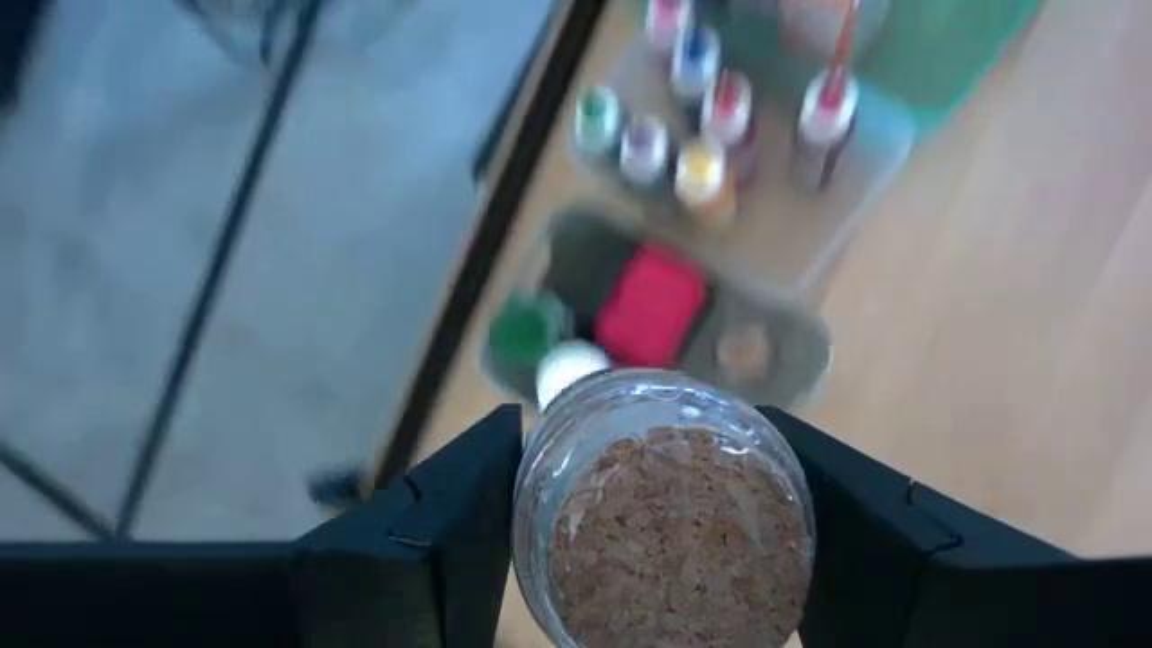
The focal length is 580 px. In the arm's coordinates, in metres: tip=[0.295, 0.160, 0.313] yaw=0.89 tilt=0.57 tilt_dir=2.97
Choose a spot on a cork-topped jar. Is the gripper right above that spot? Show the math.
Cork-topped jar: at (665, 513)
Spot straight below the gripper: (635, 431)
Gap right in the picture ≈ 0.011 m
Gap up in the picture ≈ -0.008 m
Picture right, in the arm's axes = (cos(yaw), sin(yaw)) = (cos(0.89), sin(0.89)) = (0.629, 0.777)
Picture up, in the arm's axes = (-sin(yaw), cos(yaw)) = (-0.777, 0.629)
Move = gap right * picture right + gap up * picture up = 0.011 * (0.629, 0.777) + (-0.008) * (-0.777, 0.629) = (0.013, 0.004) m
New position = tip + move = (0.295, 0.160) + (0.013, 0.004) = (0.308, 0.164) m
Length of the move = sqrt(0.013^2 + 0.004^2) = 0.014 m
Lined up (within 0.02 m)? 0.014 < 0.02, so yes
